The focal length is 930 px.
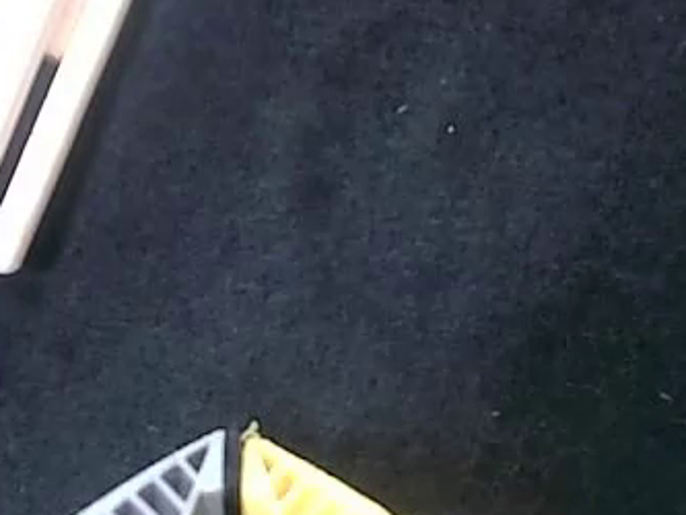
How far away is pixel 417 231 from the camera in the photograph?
0.149 meters

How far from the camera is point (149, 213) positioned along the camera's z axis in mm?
154

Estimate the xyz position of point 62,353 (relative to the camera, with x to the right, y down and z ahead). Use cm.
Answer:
(-4.7, 1.6, 15.5)

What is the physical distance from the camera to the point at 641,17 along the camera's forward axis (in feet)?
0.498

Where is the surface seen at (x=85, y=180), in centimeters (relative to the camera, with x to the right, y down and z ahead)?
(-4.3, -1.3, 15.7)

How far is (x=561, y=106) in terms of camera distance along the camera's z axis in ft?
0.493

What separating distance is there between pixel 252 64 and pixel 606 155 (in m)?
0.057

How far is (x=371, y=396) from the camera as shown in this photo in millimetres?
146

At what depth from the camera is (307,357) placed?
0.148m

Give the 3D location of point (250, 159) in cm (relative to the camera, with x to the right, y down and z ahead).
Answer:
(-1.5, -1.6, 15.2)

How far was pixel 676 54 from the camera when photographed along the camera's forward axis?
15.1 centimetres

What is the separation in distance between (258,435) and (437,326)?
0.033m

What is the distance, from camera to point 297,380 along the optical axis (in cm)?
14.8

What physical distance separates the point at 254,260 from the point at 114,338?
0.027 metres

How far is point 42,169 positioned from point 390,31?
6.2cm

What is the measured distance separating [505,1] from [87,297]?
3.26 inches

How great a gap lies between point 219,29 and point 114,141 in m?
0.025

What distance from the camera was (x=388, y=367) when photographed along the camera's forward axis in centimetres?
14.6
